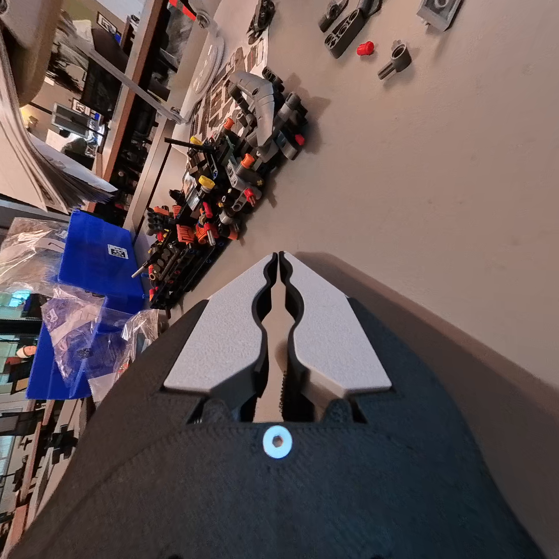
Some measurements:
the grey connector near (x=394, y=60) depth estimate: 120 mm
camera range to the dark grey beam near (x=344, y=35): 150 mm
the blue box near (x=100, y=260) camera distance: 373 mm
lens-to-open booklet near (x=36, y=169) distance: 254 mm
deeper object, the beige table near (x=423, y=181) vs point (x=532, y=173): the beige table near (x=423, y=181)
straight-line distance the blue box near (x=100, y=260) to the grey connector near (x=394, y=60): 436 mm
point (x=522, y=341) observed depth: 76 mm
depth order point (x=356, y=242) vs point (x=499, y=242) - farther: point (x=356, y=242)
